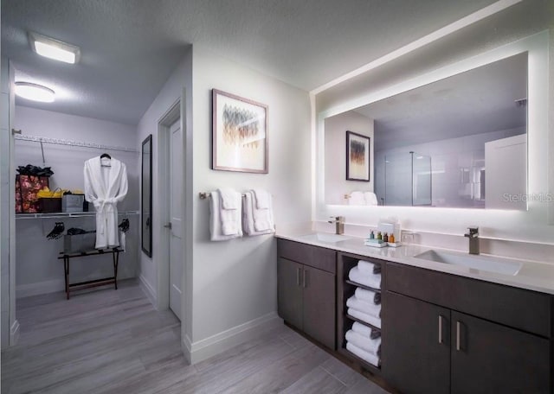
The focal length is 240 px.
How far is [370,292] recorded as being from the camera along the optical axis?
162 cm

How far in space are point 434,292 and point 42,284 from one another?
429 cm

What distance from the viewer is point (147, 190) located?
3.07m

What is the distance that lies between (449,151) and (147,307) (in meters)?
3.29

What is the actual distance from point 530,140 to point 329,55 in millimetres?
1453

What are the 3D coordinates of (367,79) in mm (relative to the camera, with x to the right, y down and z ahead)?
(821, -1073, 2156)

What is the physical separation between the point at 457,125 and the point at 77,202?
4.09 meters

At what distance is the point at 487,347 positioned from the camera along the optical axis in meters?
1.13

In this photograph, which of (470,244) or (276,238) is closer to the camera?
(470,244)

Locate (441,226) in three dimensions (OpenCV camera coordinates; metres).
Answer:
(1.21, 0.22, 1.75)

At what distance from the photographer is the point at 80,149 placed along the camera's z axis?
3.29m

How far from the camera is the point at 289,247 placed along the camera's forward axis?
7.08ft

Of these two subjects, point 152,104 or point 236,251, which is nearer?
point 236,251

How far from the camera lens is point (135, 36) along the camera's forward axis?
1708 mm

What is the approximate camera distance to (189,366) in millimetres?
1758

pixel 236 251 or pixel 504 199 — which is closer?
pixel 504 199

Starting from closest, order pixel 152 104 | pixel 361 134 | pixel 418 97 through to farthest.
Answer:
pixel 418 97, pixel 361 134, pixel 152 104

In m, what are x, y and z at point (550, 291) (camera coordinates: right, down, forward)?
(1.12, 0.39, 0.97)

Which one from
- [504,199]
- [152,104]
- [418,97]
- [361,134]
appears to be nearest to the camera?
[504,199]

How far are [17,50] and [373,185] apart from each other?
310cm

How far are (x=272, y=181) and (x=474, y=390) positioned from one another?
1.88 metres

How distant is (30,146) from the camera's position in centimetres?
299

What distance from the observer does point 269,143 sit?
2275 mm
